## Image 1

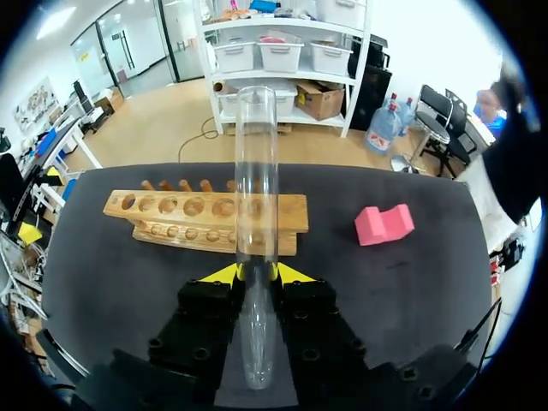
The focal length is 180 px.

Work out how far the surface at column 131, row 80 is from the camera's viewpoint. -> 2610 mm from the camera.
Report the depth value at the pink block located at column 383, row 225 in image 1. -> 196 mm, roughly.
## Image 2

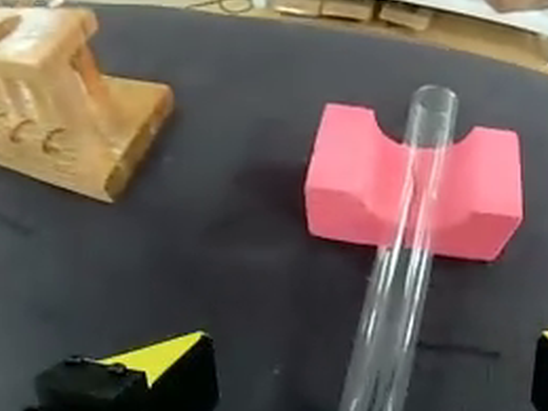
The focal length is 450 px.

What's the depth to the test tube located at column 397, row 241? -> That's 166 mm.
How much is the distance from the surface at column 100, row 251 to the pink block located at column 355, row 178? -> They're about 120 mm apart.
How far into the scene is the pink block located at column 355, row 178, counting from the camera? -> Its depth is about 158 mm.
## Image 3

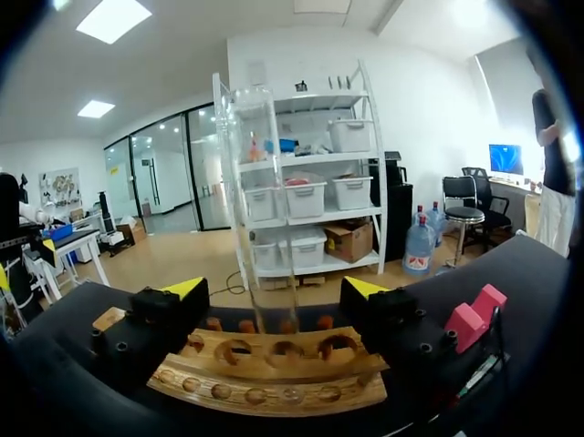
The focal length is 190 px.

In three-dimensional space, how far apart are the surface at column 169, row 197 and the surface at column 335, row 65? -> It's about 3796 mm.
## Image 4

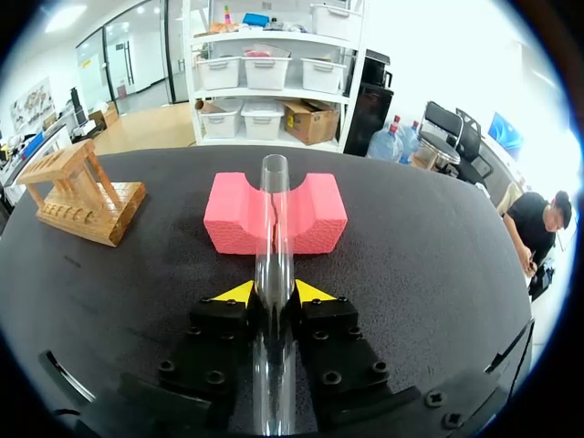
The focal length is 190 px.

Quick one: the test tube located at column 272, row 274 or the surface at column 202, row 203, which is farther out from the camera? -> It's the surface at column 202, row 203.
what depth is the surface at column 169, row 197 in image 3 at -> About 3608 mm.
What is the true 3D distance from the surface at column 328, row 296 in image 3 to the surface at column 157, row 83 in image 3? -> ~3832 mm
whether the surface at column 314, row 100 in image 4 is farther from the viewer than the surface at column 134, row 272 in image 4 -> yes
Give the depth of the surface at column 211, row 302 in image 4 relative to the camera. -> I'd say 75 mm.
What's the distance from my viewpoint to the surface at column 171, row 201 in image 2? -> Estimated at 206 mm.
